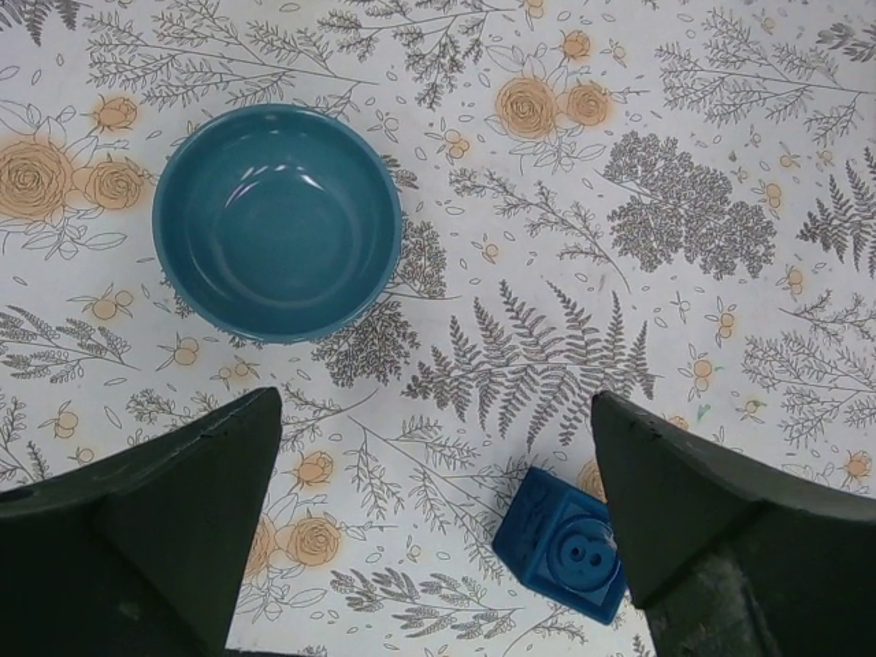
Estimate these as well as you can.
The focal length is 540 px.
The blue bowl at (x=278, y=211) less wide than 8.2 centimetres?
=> No
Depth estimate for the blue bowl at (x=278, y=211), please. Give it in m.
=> 0.287 metres
